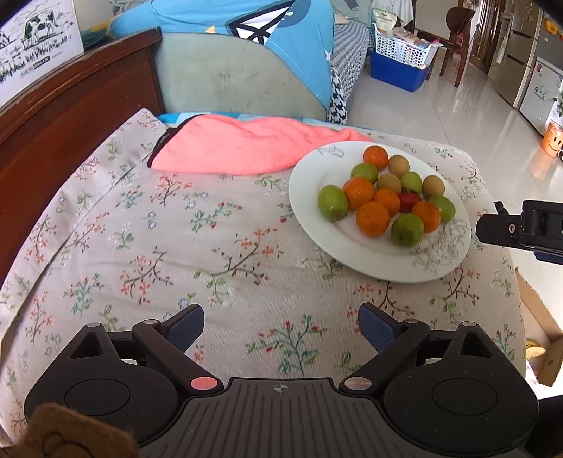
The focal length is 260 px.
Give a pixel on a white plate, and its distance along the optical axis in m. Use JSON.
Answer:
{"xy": [436, 261], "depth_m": 0.216}

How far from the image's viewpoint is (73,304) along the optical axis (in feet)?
0.65

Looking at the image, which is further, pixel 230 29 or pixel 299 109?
pixel 299 109

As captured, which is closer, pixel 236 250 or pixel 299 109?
pixel 236 250

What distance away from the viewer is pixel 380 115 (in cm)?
111.4

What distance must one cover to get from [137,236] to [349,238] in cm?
21.3

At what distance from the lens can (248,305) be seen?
20.6 centimetres

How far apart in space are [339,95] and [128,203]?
0.43m

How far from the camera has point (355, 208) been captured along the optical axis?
249mm

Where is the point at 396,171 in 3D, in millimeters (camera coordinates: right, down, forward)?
(136, -87, 286)

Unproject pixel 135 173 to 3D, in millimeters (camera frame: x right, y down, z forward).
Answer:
(-208, -101, 323)

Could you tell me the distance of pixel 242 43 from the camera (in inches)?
12.79

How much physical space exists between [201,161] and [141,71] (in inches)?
10.18

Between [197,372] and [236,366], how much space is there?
12.4 centimetres

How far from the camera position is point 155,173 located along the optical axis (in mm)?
318

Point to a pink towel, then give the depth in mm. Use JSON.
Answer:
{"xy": [246, 144], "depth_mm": 302}

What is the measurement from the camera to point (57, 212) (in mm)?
241

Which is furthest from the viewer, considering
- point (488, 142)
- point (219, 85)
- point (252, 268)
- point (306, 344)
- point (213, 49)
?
point (488, 142)

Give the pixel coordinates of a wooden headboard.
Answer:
(70, 106)

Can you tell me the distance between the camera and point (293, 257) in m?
0.23
